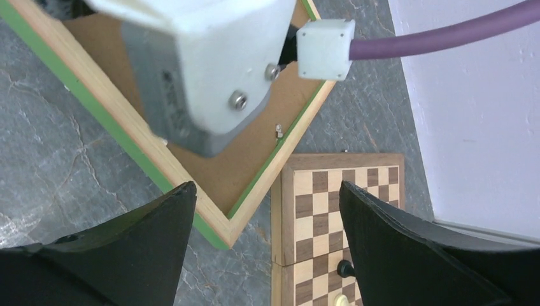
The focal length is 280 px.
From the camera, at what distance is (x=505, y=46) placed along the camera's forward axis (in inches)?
17.57

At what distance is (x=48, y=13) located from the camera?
0.08 m

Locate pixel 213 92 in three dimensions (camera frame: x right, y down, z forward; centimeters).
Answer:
(-1.4, -1.6, 7.0)

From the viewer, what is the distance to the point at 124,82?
7.28 inches

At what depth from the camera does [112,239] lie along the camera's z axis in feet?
0.24

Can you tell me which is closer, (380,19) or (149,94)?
(149,94)

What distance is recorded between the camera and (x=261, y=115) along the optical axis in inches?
10.37

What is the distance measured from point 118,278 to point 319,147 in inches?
14.46

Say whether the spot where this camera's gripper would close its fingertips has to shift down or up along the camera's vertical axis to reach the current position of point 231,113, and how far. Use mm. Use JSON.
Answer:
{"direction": "up", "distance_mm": 29}

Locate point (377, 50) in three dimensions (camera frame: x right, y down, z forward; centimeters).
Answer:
(3.6, -3.4, 9.1)

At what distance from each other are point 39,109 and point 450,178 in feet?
2.30

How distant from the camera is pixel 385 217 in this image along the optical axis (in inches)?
3.59

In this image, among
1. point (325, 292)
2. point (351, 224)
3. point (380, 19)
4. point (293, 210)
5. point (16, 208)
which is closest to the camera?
point (351, 224)

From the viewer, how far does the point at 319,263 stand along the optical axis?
38.3 cm

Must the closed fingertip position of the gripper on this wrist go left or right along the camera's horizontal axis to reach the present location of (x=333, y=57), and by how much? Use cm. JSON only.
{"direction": "right", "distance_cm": 2.3}

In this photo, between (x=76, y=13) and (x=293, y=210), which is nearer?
(x=76, y=13)

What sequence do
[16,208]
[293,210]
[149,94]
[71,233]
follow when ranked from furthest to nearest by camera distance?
[293,210] → [71,233] → [16,208] → [149,94]

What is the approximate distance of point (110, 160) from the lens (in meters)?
0.26

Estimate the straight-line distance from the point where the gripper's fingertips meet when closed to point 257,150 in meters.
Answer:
0.11

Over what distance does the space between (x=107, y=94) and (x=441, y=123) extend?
0.61m

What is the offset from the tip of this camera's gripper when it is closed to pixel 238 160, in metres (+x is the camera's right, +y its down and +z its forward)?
(-0.025, -0.012, 0.088)

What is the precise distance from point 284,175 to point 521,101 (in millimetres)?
435

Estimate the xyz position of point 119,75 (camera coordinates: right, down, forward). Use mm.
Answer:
(-100, -53, 183)

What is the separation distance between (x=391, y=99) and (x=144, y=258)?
0.54 meters

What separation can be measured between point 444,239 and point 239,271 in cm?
30.9

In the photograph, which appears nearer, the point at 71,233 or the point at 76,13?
the point at 76,13

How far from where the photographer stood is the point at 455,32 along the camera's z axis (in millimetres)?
81
